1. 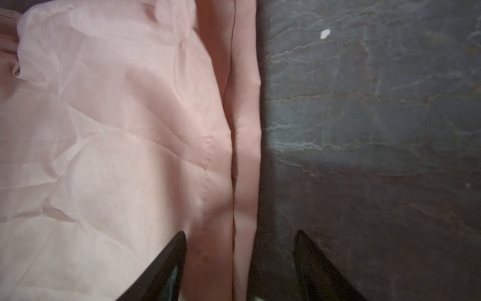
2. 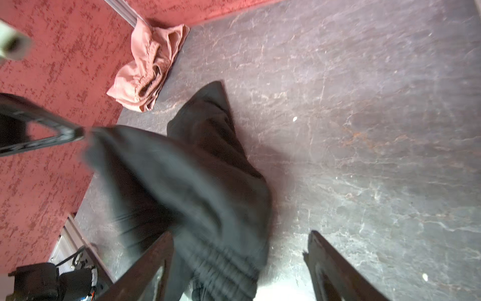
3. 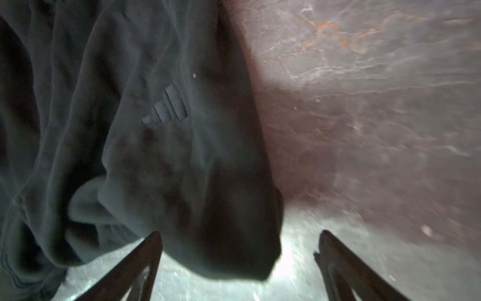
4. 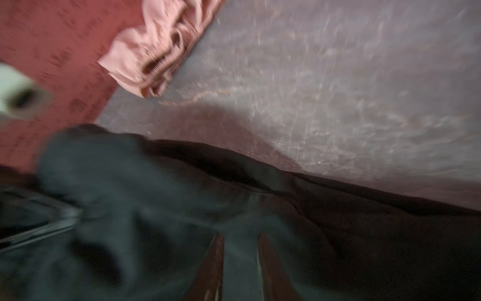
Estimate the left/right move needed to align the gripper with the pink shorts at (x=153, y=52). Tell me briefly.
That's 0.179 meters left.

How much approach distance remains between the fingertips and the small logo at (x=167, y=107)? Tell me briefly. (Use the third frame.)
Around 0.095 meters forward.

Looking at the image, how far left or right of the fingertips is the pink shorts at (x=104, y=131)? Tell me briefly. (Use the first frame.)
Approximately 0.100 meters left.

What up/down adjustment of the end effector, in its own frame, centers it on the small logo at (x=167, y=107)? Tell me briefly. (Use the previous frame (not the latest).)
Just 0.047 meters up.

